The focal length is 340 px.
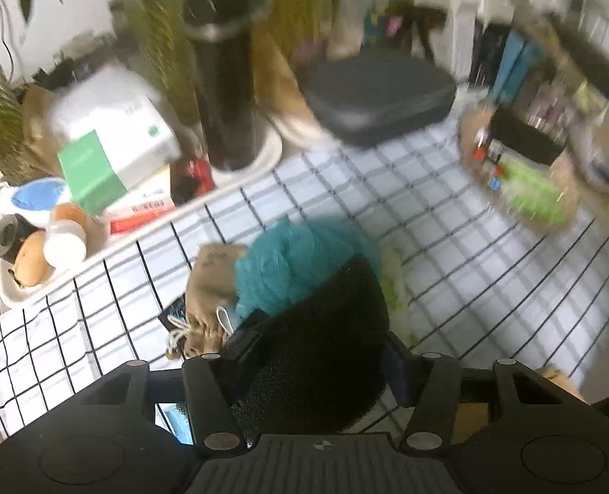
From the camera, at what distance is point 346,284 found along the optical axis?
0.554 ft

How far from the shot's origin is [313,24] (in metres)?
0.460

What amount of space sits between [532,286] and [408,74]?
1.071ft

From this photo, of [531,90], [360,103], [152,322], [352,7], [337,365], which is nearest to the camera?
[337,365]

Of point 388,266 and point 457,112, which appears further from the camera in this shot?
point 457,112

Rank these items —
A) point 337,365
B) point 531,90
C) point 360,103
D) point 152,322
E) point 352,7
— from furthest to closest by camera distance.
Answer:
point 352,7 > point 531,90 > point 360,103 > point 152,322 > point 337,365

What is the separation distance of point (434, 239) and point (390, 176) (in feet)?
0.334

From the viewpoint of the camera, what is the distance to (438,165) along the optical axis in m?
0.438

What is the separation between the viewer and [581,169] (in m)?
0.434

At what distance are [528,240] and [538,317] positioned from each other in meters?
0.111

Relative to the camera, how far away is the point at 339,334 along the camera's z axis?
15.6cm

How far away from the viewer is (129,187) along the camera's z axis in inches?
13.79

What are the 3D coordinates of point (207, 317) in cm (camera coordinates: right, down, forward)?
(-8.5, 6.1, 28.5)

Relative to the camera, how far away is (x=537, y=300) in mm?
343

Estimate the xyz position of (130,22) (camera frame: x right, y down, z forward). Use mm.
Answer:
(-225, -287, 324)

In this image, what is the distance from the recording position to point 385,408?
0.289 meters

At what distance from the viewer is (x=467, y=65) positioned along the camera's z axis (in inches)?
19.76

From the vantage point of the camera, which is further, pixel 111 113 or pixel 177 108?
pixel 177 108

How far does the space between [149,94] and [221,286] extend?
267mm

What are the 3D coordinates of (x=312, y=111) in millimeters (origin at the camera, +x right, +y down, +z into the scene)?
(8, -173, 413)

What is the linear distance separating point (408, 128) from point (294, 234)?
0.861 feet

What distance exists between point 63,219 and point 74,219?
15 mm
